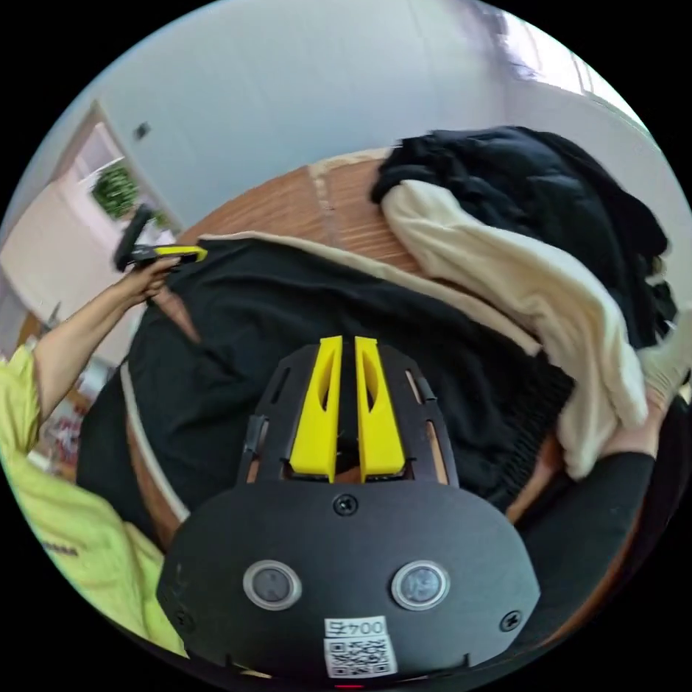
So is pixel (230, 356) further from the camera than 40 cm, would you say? No
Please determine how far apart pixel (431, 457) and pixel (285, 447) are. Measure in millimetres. It comes to 49 mm.
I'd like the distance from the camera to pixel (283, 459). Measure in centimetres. That's 6.1 cm.
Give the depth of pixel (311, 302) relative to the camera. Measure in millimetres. Around 295 mm.
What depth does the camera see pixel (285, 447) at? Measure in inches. 2.5 in.
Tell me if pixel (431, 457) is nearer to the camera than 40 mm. No
